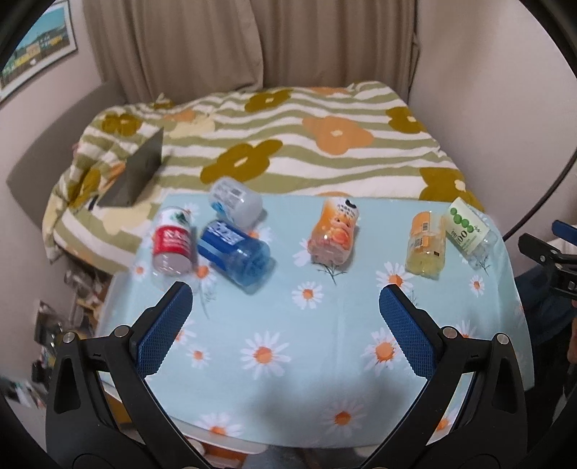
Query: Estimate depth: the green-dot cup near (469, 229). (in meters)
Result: I'd estimate 0.267 m.
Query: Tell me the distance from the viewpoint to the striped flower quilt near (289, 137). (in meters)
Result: Estimated at 0.772 m.
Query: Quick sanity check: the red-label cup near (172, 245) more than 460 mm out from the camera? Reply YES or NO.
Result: NO
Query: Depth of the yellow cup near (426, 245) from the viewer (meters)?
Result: I'd estimate 0.255 m.
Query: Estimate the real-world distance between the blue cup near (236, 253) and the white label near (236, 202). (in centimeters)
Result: Somewhere around 8.8 cm.
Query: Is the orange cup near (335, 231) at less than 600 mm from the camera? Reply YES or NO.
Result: YES
